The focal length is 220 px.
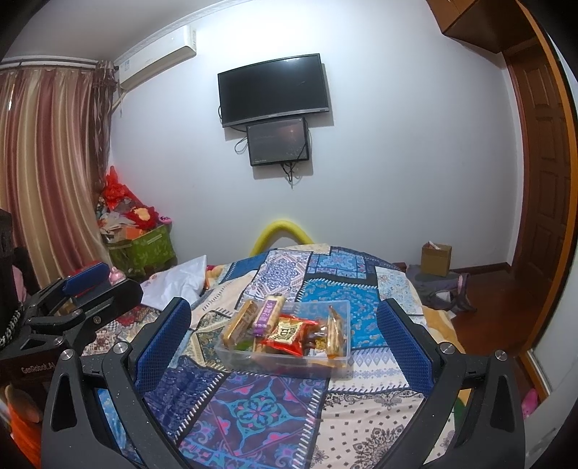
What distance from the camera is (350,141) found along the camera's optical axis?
129.8cm

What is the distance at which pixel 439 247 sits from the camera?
1143 mm

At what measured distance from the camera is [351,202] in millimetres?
1437

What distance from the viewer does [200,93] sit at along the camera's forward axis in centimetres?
135.0

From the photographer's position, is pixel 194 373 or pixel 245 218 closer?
pixel 194 373

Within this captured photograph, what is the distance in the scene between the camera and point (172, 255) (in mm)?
1770

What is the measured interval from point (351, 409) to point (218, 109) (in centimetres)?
174.5

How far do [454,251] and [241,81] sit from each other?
2009mm

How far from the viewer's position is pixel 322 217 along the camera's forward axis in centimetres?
151.3

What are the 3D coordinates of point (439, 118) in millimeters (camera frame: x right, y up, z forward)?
(1077, 834, 1086)

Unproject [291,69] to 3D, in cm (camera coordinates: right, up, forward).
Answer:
(5.6, 108.4, 112.5)

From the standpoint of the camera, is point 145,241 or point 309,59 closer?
point 309,59

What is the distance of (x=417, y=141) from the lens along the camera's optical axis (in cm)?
119.0

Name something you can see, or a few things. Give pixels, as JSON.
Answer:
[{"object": "clear-wrapped golden bar", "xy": [337, 332]}]

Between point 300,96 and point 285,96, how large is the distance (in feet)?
0.32

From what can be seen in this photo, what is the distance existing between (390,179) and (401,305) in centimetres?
107.6

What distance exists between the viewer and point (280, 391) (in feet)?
1.09

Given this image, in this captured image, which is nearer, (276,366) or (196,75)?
(276,366)
